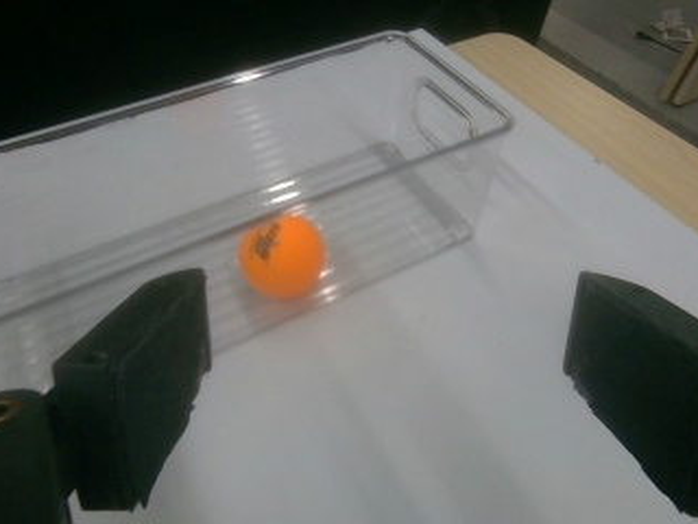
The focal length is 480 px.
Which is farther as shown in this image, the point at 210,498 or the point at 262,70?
the point at 262,70

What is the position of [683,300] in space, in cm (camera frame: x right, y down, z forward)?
(16.8, 1.9, 23.8)

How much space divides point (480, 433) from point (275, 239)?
0.117 metres

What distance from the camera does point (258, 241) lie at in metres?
0.186

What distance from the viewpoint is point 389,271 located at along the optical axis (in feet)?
0.807

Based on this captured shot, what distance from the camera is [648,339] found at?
0.076 metres

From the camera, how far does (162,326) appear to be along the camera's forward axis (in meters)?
0.059

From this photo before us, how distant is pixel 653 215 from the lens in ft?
0.897

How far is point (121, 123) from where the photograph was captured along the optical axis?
8.51 inches

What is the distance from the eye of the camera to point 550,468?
0.189 m

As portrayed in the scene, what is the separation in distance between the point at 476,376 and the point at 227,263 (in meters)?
0.119

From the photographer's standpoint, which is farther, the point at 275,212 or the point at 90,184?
the point at 90,184

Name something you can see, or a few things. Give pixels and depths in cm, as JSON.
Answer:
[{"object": "ball", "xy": [280, 256], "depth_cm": 20.2}, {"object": "bin", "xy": [153, 164], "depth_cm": 23.9}]

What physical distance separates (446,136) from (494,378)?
0.420 ft

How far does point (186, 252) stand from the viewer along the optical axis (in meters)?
0.169

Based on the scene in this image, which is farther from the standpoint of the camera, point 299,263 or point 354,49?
point 354,49

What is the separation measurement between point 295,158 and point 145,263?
0.140m

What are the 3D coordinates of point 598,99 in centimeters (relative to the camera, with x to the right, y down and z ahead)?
(19.8, -12.9, 37.7)
